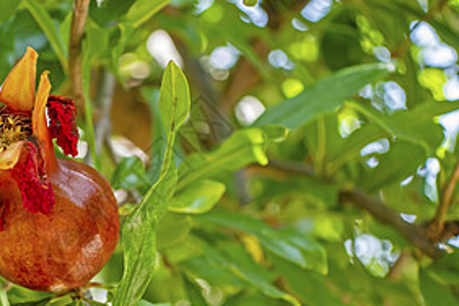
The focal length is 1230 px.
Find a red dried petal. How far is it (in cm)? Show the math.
Location: (33, 183)
Opposite edges: (25, 147), (43, 214)
Apparent size = √((43 − 25)² + (214 − 147)²) = 69 px
Physical size ≈ 1.5 cm
Depth = focal length × physical size ÷ apparent size = 1230 × 1.5 ÷ 69 = 26.7 cm
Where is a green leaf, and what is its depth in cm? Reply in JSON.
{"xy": [148, 210], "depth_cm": 28.1}
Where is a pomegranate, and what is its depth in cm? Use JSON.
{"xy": [25, 183], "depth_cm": 27.5}
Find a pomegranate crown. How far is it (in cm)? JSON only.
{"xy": [2, 142], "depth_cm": 28.7}
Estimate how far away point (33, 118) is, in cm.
28.6
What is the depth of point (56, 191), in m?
0.285
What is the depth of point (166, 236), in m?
0.357
